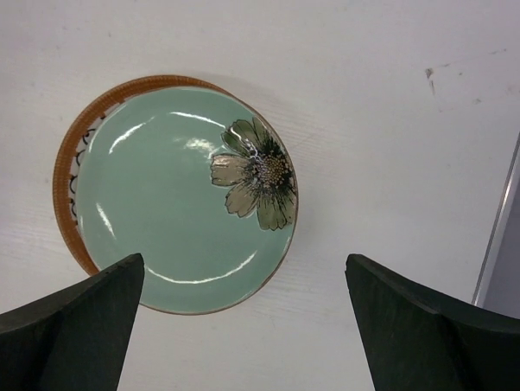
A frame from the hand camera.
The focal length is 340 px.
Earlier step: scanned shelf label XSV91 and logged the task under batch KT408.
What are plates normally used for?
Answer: Serving food
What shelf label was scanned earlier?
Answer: The shelf label scanned earlier was XSV91.
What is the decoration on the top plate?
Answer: Flower
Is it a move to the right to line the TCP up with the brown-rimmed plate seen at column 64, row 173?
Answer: Nope
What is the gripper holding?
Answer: The gripper isn't holding anything.
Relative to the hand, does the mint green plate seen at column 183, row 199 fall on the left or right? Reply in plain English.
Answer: Going by the photo, left.
